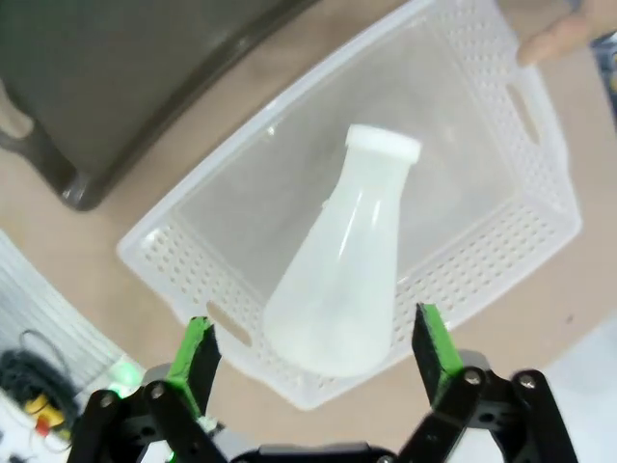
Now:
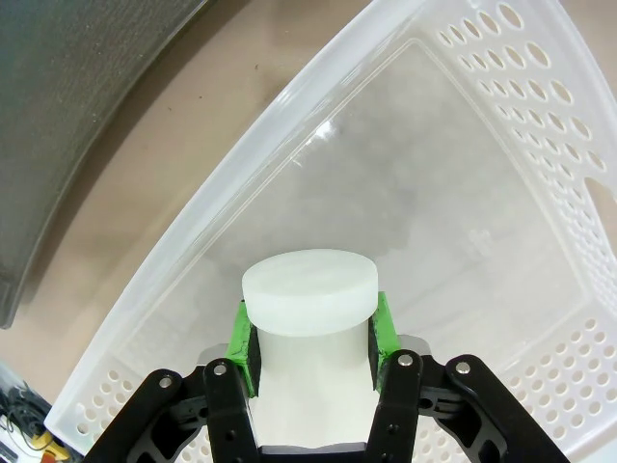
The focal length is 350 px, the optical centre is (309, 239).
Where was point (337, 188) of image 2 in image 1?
[379, 95]
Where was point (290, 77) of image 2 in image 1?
[358, 33]
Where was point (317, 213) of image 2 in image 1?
[367, 109]
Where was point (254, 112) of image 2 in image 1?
[336, 49]
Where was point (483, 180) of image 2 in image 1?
[457, 98]
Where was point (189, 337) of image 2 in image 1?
[265, 203]
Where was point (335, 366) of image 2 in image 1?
[391, 176]
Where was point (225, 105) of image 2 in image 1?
[320, 44]
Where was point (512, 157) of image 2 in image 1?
[472, 86]
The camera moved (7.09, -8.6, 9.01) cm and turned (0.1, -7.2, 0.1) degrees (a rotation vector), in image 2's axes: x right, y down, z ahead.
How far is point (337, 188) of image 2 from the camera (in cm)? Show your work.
Same point in image 1: (379, 95)
Lens distortion: too large to triangulate
Depth: about 14.6 cm
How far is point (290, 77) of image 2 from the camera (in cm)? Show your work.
Same point in image 1: (358, 33)
Lens distortion: too large to triangulate
Depth: about 12.8 cm
